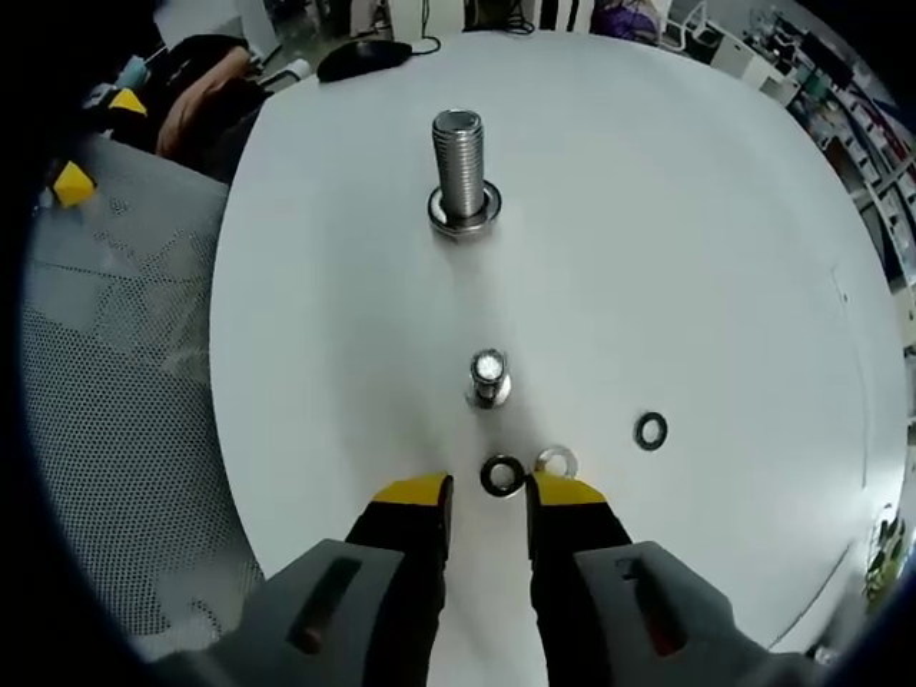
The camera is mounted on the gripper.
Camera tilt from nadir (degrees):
14 degrees
